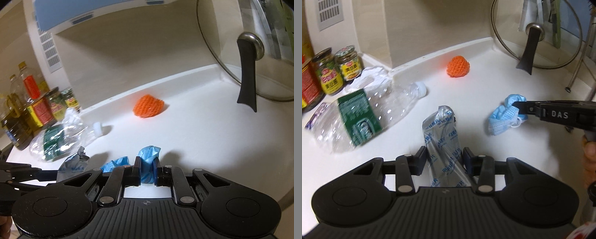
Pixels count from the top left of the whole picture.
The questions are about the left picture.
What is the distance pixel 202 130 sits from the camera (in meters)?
0.247

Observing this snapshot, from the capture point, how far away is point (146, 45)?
298 millimetres

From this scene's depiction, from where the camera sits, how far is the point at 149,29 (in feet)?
0.906

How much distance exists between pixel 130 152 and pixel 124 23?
11.28 inches

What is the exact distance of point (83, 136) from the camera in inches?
12.85

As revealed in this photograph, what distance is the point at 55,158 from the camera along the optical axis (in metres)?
0.292

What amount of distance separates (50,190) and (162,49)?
36.5 centimetres

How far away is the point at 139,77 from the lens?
1.101ft

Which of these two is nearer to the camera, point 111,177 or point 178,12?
point 111,177

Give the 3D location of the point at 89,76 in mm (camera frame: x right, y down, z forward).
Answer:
(-131, -118, 290)

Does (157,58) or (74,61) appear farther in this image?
(157,58)

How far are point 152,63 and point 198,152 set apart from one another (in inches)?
9.72

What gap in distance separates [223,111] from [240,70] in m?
0.181

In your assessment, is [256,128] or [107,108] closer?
[256,128]

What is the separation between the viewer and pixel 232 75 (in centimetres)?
33.7

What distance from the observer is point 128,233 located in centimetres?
3.7

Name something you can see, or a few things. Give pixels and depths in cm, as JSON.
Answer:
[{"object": "soft blue face mask", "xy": [149, 156], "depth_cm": 13.9}]

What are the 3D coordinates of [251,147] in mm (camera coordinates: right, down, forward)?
(182, 34, 182)
